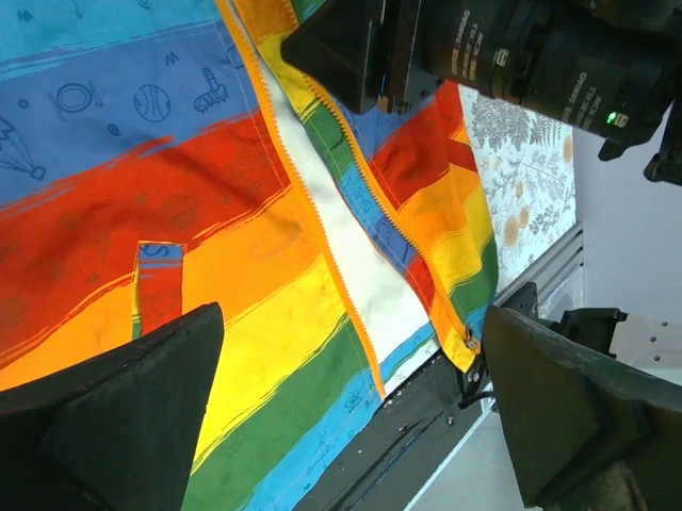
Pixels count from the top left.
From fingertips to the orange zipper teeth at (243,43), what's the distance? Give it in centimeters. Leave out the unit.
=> 20.1
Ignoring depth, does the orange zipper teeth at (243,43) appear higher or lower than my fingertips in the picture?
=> higher
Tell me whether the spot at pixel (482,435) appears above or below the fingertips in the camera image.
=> below
